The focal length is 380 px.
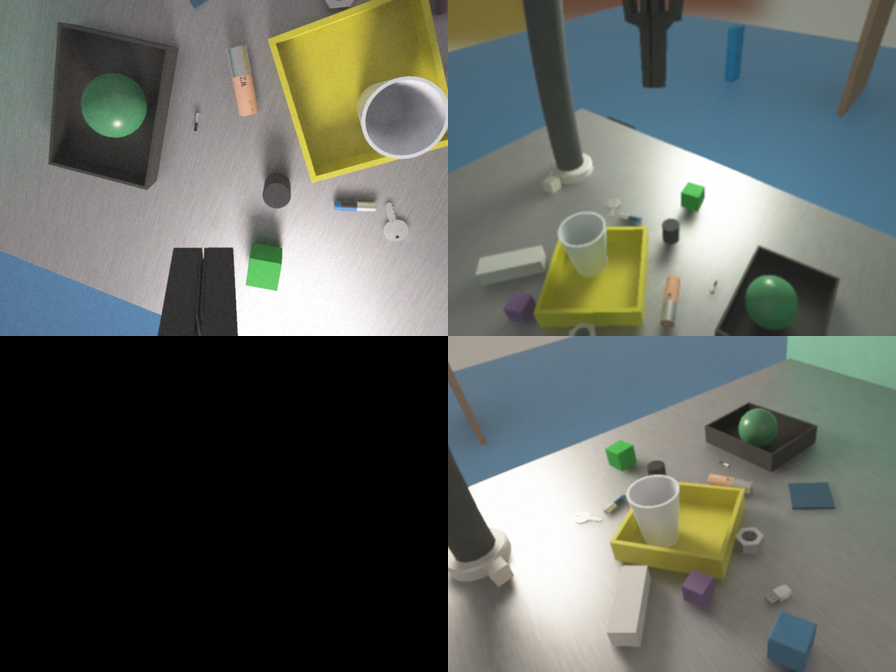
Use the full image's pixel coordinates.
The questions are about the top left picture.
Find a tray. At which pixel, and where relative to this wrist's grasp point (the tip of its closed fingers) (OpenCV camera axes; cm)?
(347,71), offset (13.1, -12.8, 26.8)

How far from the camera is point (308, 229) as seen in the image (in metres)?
0.45

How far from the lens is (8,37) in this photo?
17.31 inches

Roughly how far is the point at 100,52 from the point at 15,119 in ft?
0.47

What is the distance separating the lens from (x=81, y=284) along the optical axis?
1596 mm

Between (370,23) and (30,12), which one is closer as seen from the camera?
(370,23)

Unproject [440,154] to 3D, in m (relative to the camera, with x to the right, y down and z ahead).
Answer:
(0.227, -0.014, 0.402)

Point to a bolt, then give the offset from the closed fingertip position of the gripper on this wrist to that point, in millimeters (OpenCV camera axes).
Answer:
[196,121], offset (-25, -83, 305)

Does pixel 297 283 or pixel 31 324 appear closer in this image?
pixel 297 283

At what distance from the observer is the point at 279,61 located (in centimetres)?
36.8

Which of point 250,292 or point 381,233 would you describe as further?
point 250,292

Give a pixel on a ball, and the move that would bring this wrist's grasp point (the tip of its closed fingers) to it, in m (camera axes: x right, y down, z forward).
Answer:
[113, 105], offset (-0.101, -0.091, 0.250)

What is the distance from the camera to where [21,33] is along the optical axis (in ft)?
1.43

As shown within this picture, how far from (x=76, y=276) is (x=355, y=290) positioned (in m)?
0.36

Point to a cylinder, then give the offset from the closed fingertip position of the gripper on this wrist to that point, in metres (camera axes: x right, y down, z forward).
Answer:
[277, 190], offset (0.062, -0.006, 0.283)

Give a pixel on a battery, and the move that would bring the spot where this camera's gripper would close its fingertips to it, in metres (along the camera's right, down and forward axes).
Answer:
(242,80), offset (0.025, -0.120, 0.269)

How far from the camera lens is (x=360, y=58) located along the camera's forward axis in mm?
385

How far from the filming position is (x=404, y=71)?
0.38m

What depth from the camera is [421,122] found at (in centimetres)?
34.9

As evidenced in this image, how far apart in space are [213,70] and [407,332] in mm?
388

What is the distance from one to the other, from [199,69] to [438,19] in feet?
0.79

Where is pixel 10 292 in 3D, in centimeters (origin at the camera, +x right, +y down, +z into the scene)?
(-93.0, 54.3, 166.9)

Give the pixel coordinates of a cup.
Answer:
(403, 116)
